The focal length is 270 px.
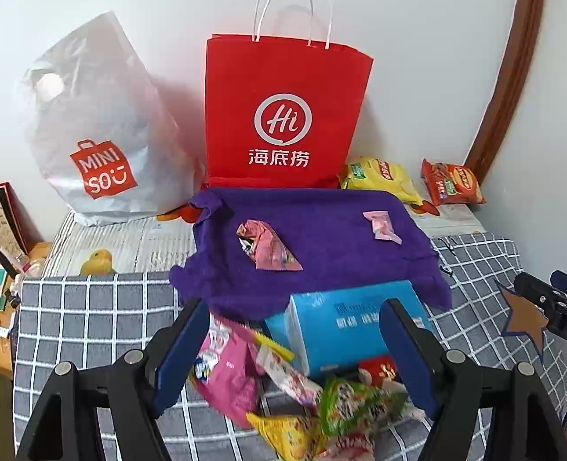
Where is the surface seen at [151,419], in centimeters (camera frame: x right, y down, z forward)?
(-3.5, 4.9, 5.1)

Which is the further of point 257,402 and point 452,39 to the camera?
point 452,39

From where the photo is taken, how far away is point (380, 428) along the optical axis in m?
0.224

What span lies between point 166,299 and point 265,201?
226mm

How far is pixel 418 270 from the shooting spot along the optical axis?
1.210ft

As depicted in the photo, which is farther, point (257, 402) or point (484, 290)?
point (484, 290)

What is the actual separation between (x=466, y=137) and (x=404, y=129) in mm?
227

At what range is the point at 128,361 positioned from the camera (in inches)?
2.63

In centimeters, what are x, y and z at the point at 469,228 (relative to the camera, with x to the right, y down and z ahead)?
(41.6, -0.4, 50.3)

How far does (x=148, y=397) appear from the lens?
59 millimetres

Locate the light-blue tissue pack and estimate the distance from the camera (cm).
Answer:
(343, 321), 25.9 cm

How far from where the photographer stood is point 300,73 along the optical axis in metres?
0.322

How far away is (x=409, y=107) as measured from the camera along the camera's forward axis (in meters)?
0.511

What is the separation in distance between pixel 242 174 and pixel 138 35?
32.0 cm

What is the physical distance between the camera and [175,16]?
0.313m

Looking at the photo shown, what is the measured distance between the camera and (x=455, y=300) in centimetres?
35.8

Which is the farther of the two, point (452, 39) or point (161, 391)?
point (452, 39)

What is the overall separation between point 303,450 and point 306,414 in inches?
2.18
